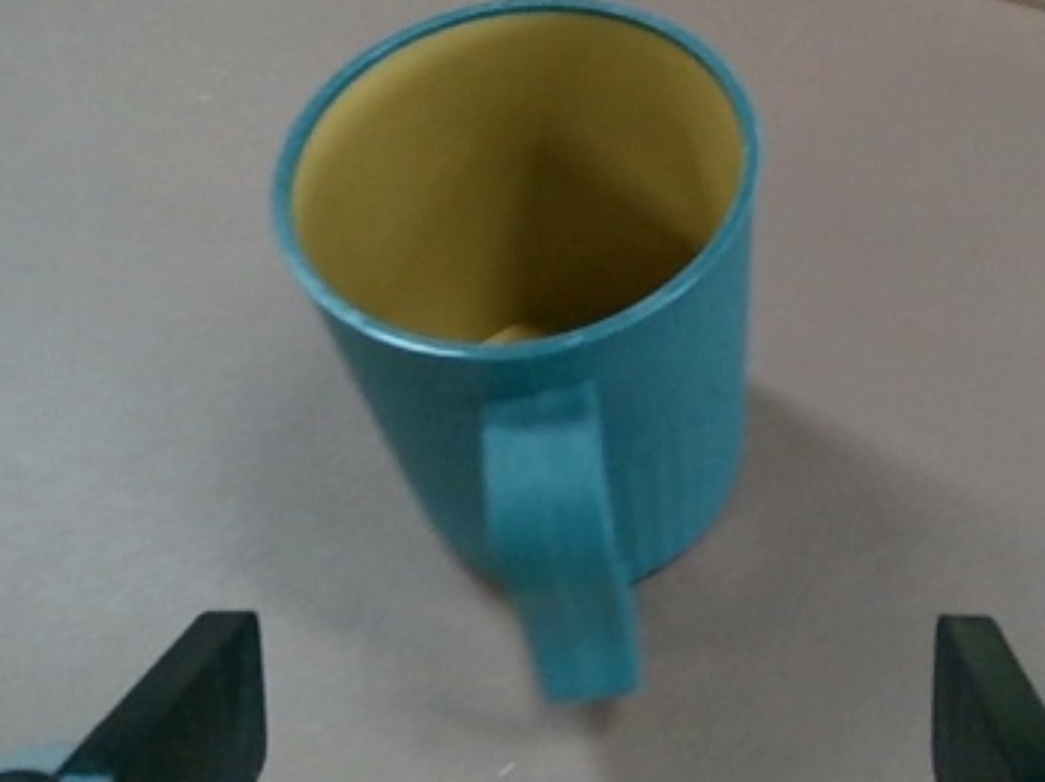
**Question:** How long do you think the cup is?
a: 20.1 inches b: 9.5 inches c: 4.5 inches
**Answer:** c

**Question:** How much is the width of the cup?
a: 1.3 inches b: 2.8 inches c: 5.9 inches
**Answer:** b

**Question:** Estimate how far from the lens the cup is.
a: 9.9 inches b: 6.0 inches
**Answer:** a

